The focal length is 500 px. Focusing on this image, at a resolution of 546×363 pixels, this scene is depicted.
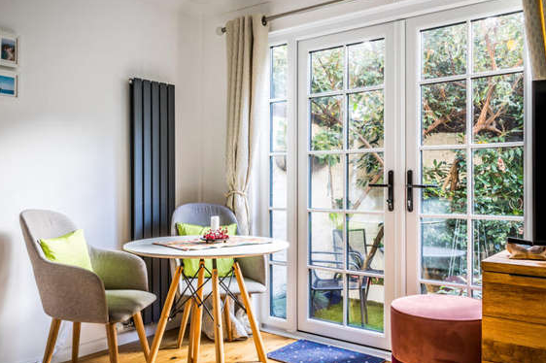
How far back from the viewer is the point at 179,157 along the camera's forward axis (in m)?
3.74

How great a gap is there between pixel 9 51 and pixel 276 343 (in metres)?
2.38

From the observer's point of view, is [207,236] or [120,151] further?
[120,151]

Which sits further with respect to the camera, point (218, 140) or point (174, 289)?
point (218, 140)

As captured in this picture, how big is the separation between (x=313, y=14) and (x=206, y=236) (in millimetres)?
1679

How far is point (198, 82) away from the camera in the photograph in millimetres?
3877

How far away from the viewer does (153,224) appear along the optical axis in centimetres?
347

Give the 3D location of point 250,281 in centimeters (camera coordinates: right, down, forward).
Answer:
(-14, 61, 305)

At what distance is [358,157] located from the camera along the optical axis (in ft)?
10.6

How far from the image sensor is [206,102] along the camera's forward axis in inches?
153

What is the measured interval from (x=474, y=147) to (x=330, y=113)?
37.6 inches

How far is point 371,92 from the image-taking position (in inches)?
125

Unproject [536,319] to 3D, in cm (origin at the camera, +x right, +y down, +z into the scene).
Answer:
(105, 55, 201)

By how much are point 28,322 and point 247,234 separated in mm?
1444

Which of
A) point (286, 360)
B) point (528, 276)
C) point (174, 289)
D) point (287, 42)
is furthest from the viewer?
point (287, 42)

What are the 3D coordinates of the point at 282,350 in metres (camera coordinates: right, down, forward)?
(0.06, 1.06, 3.15)

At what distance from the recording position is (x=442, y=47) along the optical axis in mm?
2924

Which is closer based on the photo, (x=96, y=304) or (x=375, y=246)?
(x=96, y=304)

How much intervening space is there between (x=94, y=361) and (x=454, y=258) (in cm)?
220

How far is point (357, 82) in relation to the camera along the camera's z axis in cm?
324

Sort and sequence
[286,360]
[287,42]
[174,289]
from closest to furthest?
[174,289] < [286,360] < [287,42]

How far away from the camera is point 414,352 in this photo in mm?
2329

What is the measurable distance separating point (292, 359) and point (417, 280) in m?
0.88
